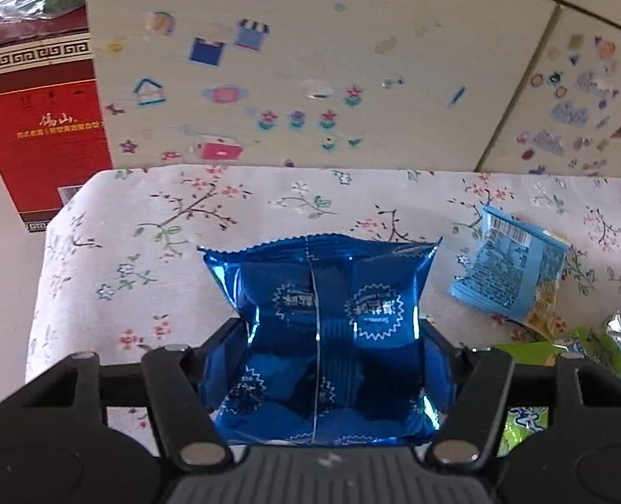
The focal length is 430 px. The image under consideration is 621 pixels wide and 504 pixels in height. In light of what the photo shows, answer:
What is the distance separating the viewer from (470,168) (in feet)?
0.98

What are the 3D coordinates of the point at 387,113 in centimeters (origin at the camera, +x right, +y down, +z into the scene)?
(4.7, -8.5, 25.1)

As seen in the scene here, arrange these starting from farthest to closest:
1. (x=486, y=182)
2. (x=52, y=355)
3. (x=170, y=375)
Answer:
(x=486, y=182), (x=52, y=355), (x=170, y=375)

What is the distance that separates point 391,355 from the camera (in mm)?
125

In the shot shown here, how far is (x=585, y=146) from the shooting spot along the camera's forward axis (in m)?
0.30

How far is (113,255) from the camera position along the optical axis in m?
0.21

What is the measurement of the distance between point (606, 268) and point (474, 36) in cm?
19.2

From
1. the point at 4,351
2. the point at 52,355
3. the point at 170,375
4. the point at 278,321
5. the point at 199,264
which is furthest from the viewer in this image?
the point at 4,351

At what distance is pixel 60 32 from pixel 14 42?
52 mm

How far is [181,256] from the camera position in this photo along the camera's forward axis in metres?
0.22

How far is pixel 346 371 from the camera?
125 millimetres

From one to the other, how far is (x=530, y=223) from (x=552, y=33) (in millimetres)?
126

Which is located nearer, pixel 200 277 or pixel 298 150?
pixel 200 277

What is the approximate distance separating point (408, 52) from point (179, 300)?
0.18 m

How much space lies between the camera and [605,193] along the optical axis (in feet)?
1.05

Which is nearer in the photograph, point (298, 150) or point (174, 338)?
point (174, 338)

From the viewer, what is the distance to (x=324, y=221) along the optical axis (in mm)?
253

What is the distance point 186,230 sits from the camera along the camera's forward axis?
0.23m

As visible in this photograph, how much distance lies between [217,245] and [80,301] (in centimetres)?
8.0

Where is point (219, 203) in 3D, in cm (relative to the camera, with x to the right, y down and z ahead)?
(-5.4, -2.8, 24.8)

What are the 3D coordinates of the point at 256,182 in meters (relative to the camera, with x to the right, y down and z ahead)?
(-0.034, -0.043, 0.264)

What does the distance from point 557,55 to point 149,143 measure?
265 millimetres

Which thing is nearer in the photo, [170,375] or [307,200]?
[170,375]
